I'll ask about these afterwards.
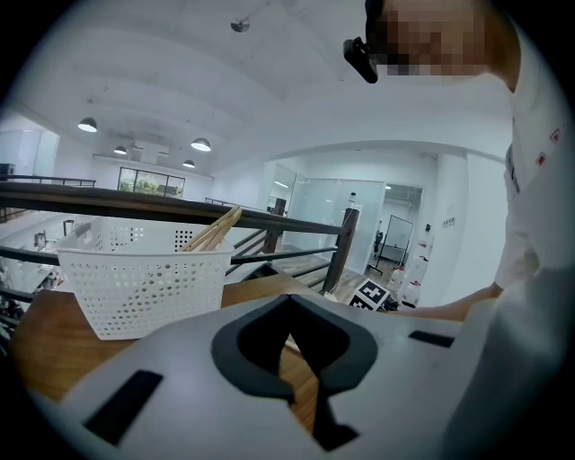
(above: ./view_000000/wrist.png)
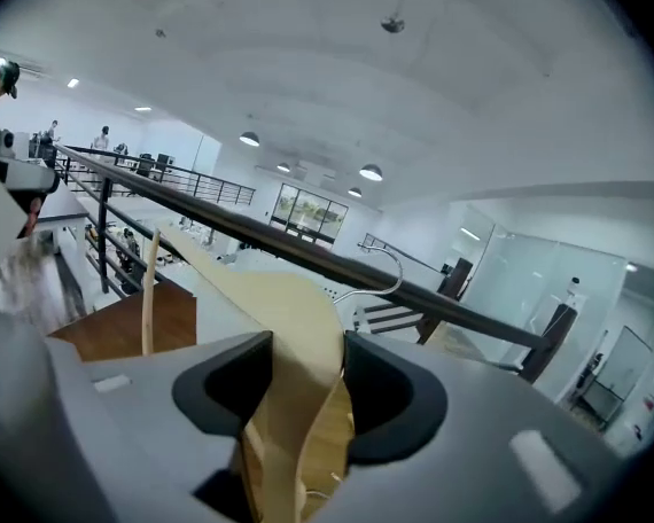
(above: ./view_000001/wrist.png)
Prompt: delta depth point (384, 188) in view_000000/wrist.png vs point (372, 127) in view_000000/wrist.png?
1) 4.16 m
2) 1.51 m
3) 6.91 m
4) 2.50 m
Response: 2

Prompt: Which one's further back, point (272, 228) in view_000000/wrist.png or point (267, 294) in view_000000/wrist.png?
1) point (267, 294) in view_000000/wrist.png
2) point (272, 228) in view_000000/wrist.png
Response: 2

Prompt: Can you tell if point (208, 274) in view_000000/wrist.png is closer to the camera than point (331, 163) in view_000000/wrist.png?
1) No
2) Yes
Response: 2

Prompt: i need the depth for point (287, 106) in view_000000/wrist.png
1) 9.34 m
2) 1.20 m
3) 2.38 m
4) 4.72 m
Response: 3

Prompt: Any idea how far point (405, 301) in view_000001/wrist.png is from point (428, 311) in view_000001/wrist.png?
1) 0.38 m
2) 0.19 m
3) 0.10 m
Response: 3

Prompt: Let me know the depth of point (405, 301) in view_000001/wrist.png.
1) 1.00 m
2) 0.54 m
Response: 2

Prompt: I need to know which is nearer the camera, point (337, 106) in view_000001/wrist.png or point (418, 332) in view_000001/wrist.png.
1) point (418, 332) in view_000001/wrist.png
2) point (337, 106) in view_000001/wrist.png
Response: 1

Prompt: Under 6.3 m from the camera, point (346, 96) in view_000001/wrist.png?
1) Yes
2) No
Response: 1

